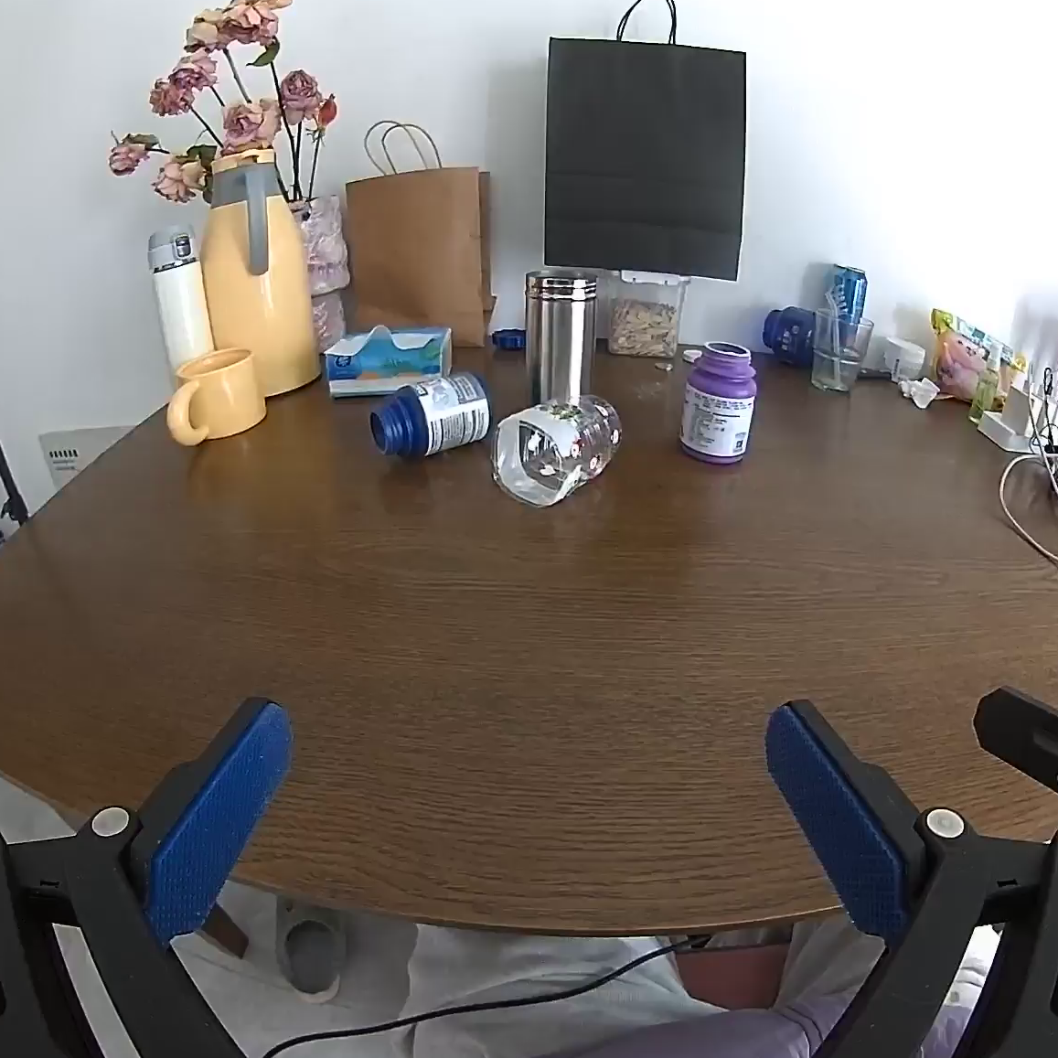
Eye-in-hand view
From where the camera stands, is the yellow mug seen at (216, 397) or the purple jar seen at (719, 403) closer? The purple jar.
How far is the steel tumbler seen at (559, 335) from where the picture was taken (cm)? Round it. 47 cm.
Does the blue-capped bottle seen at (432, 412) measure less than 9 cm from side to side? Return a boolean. True
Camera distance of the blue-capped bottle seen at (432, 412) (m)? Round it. 0.46 m.
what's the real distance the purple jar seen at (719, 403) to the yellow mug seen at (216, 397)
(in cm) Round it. 50 cm.
